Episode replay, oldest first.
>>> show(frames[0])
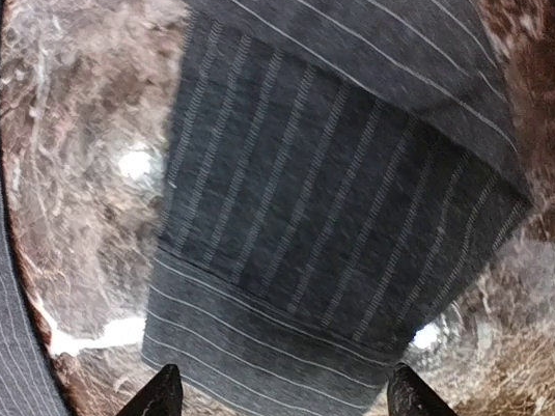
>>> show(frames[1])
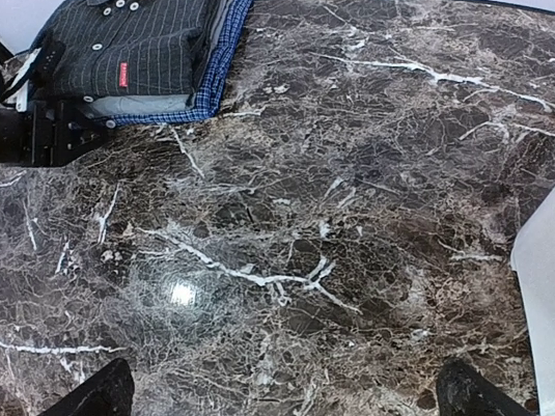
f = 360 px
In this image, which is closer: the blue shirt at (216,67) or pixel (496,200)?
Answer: pixel (496,200)
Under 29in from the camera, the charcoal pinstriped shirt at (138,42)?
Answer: Yes
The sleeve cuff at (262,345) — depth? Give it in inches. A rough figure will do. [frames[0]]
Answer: 5
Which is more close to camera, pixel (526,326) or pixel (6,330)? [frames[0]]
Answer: pixel (526,326)
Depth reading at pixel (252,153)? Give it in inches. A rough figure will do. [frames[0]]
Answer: 4
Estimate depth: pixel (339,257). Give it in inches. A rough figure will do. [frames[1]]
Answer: 12
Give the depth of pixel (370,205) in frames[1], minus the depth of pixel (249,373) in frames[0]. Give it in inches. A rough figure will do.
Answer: 7
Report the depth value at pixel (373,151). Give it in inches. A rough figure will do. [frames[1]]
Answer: 13
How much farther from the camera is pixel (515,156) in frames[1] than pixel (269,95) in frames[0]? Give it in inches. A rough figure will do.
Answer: 7
